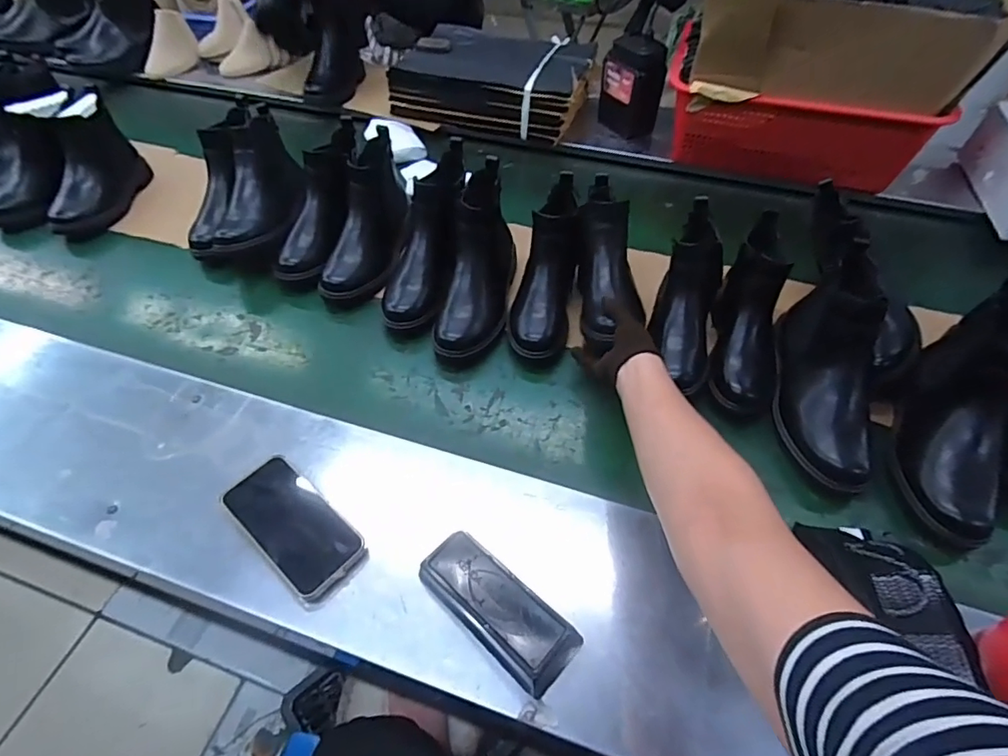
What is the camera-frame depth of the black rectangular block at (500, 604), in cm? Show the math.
Opposite edges: (436, 547), (561, 673)
Actual size across the view ≈ 16.7 cm
Size in the image = sqrt((561 - 436)^2 + (673 - 547)^2) = 177 px
Focal length ≈ 530 px
Distance from the camera = focal length * actual size / size in the image = 530 * 16.7 / 177 = 50.0 cm
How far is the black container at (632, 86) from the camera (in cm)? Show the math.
Opposite edges: (639, 33), (628, 139)
Actual size across the view ≈ 20.8 cm
Size in the image = sqrt((639 - 628)^2 + (139 - 33)^2) = 107 px
Distance from the camera = focal length * actual size / size in the image = 530 * 20.8 / 107 = 103.0 cm
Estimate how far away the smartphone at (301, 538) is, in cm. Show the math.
Opposite edges: (251, 472), (341, 581)
Actual size across the view ≈ 14.9 cm
Size in the image = sqrt((341 - 251)^2 + (581 - 472)^2) = 141 px
Distance from the camera = focal length * actual size / size in the image = 530 * 14.9 / 141 = 56.0 cm
